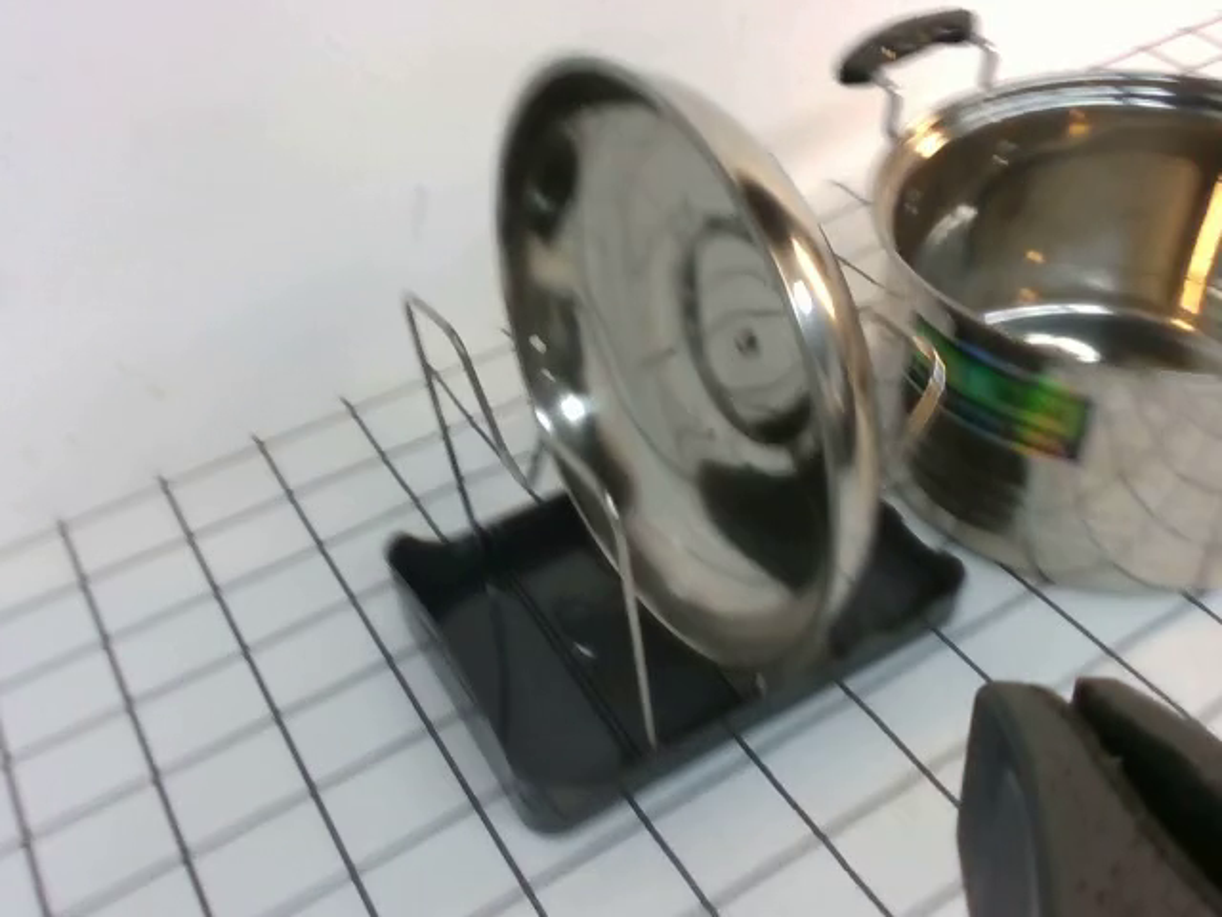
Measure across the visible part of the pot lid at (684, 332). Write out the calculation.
Real size: about 19.4 cm
Opposite edges: (594, 60), (792, 655)
Size in pixels = sqrt((792 - 594)^2 + (655 - 60)^2) = 627 px
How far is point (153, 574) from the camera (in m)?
0.531
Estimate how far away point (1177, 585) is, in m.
0.464
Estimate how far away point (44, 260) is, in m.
0.515
